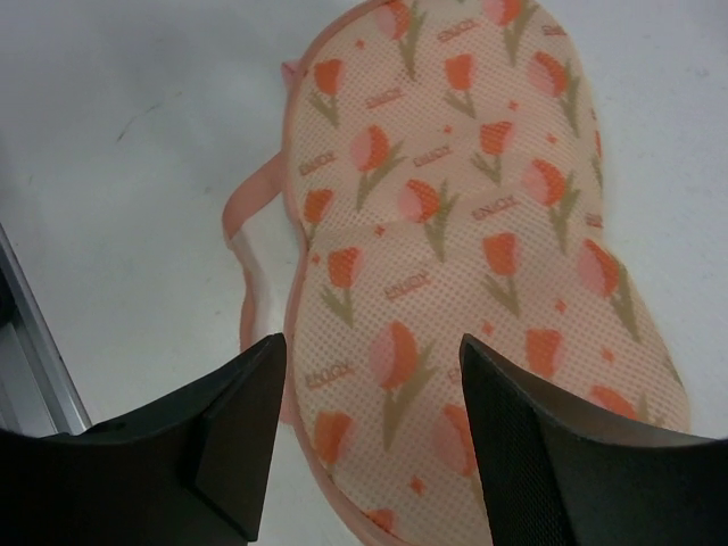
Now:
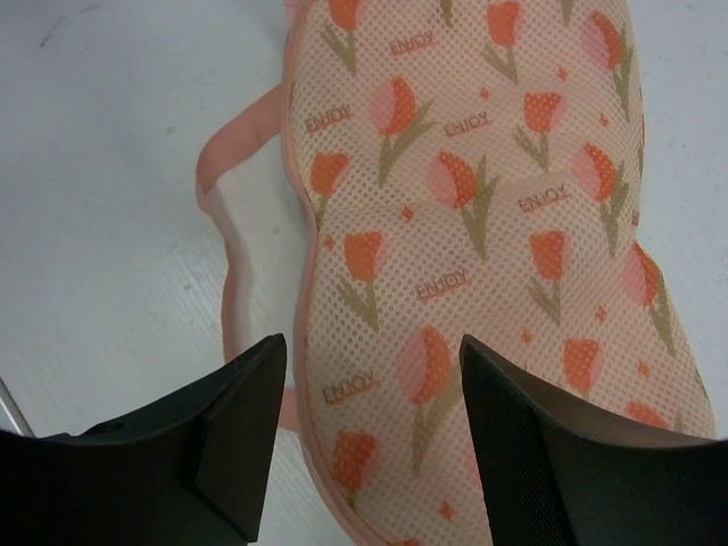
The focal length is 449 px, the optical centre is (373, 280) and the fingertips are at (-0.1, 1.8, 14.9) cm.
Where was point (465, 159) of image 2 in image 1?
[430, 183]
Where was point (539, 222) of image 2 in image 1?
[490, 227]
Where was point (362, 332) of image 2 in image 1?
[339, 329]
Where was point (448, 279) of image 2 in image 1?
[412, 280]
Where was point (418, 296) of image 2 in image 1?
[386, 296]
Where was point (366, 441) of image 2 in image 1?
[342, 420]
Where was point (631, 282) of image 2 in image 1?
[588, 276]
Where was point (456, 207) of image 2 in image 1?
[420, 222]
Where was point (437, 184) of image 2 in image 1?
[405, 206]
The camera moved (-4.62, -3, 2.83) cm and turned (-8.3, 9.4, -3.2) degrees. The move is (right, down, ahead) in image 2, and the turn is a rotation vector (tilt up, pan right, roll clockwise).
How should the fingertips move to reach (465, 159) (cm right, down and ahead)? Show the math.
In image 1: (430, 183)
Lens distortion: small
Corrected for the turn = (430, 183) rotated by (8.3, -9.4, 3.2) degrees = (364, 115)
Parallax in x = 364 - 465 = -101 px
Pixels from centre = 364 - 373 = -9 px
Depth = (focal length * move right - pixels from centre * move ahead) / parallax = (449 * (-4.62) - (-9) * 2.83) / (-101) = (-2074.38 - (-25.47)) / (-101) = -2048.91 / (-101) = 20.3 cm
Right of the camera = (x - centre x) * depth / focal length = (465 - 373) * 20.3 / 449 = 4.2 cm
Down from the camera = (y - centre y) * depth / focal length = (159 - 280) * 20.3 / 449 = -5.5 cm
Offset = (right, down, depth) - fingertips = (4.2, -5.5, 20.3) - (-0.1, 1.8, 14.9) = (4.3, -7.3, 5.4) cm
Is that point where the fingertips would close? no
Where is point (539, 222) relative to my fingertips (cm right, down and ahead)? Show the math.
In image 1: (490, 227)
Lens distortion: small
Corrected for the turn = (490, 227) rotated by (8.3, -9.4, 3.2) degrees = (420, 167)
Parallax in x = 420 - 539 = -119 px
Pixels from centre = 420 - 373 = 47 px
Depth = (focal length * move right - pixels from centre * move ahead) / parallax = (449 * (-4.62) - 47 * 2.83) / (-119) = (-2074.38 - 133.01) / (-119) = -2207.39 / (-119) = 18.5 cm
Right of the camera = (x - centre x) * depth / focal length = (539 - 373) * 18.5 / 449 = 6.8 cm
Down from the camera = (y - centre y) * depth / focal length = (222 - 280) * 18.5 / 449 = -2.4 cm
Offset = (right, down, depth) - fingertips = (6.8, -2.4, 18.5) - (-0.1, 1.8, 14.9) = (6.9, -4.2, 3.6) cm
Is that point where the fingertips would close? no
